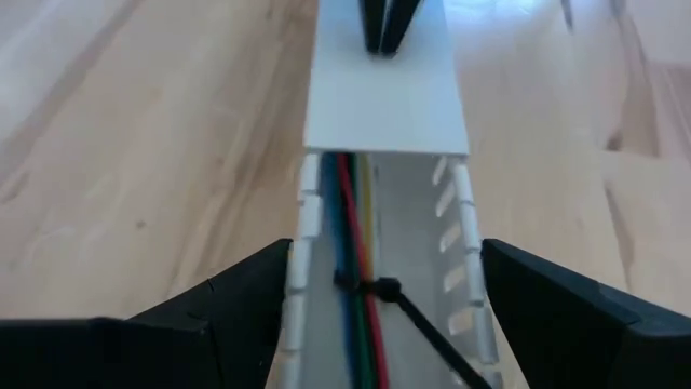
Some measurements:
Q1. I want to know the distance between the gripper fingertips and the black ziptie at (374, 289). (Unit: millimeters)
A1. 28 millimeters

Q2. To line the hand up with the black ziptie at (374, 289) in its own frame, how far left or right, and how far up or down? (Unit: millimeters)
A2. left by 1 millimeter, then down by 22 millimeters

